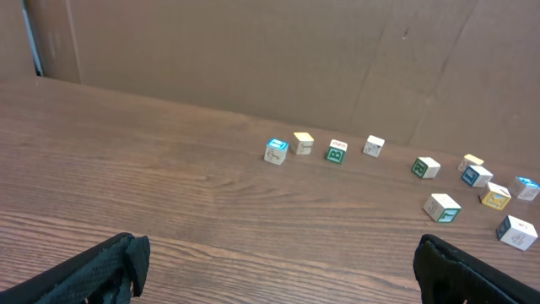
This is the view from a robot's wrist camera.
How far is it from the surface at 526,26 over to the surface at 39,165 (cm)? 84 centimeters
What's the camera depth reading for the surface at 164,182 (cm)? 38 centimeters
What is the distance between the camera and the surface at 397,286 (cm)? 29 centimeters
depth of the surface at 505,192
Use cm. 45 centimeters
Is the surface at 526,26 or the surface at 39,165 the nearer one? The surface at 39,165
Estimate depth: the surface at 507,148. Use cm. 63 centimeters
